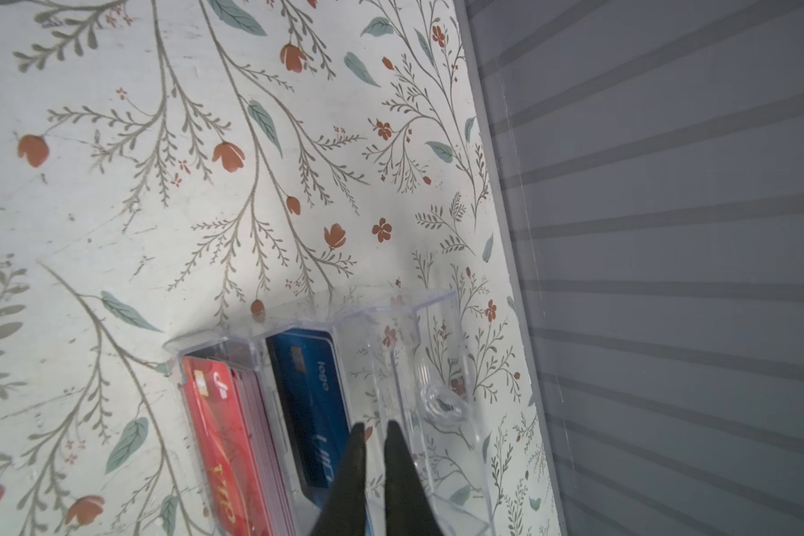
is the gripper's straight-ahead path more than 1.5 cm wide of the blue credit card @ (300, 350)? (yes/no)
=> yes
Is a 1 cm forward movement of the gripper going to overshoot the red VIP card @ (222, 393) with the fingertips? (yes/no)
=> no
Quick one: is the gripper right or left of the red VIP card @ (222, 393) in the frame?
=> right
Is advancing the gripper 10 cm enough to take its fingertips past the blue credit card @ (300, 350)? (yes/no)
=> yes
